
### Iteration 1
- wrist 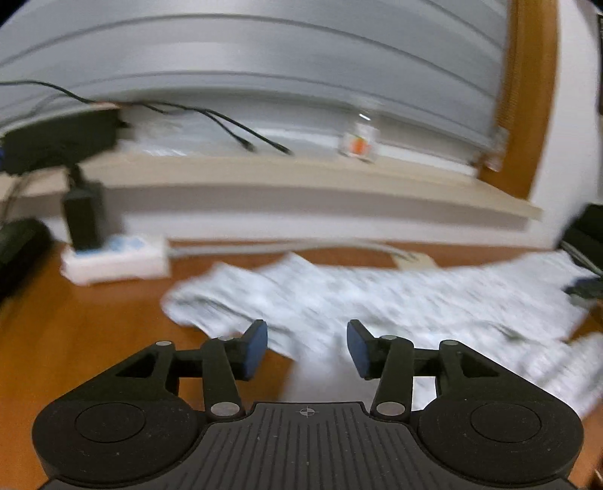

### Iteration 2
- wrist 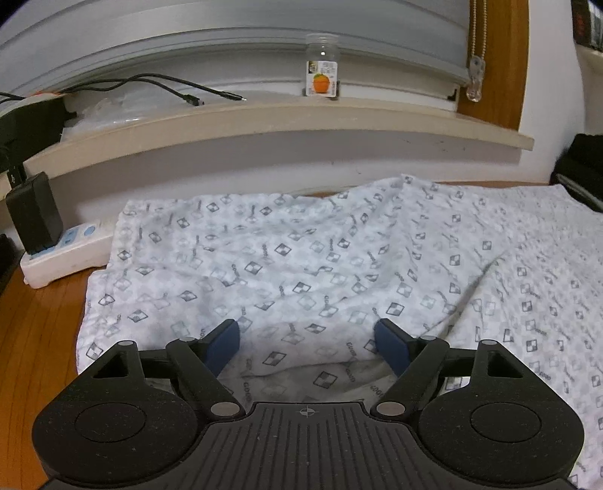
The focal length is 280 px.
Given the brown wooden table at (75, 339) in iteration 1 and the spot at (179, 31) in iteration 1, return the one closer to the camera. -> the brown wooden table at (75, 339) in iteration 1
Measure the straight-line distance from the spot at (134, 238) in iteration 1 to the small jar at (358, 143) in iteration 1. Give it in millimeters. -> 290mm
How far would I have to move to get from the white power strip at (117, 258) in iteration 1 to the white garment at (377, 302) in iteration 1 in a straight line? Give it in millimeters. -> 254mm
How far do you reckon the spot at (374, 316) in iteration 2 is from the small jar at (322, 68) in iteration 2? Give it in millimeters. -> 270mm
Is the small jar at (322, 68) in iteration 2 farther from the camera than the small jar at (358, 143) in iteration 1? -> no
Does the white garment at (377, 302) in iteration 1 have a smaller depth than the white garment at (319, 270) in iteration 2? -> no
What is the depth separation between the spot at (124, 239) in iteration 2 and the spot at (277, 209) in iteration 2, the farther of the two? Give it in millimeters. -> 69mm
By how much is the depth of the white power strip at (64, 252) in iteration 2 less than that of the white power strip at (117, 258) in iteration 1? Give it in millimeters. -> 52mm
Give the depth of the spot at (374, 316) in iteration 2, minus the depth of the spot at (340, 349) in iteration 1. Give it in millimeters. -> -38mm
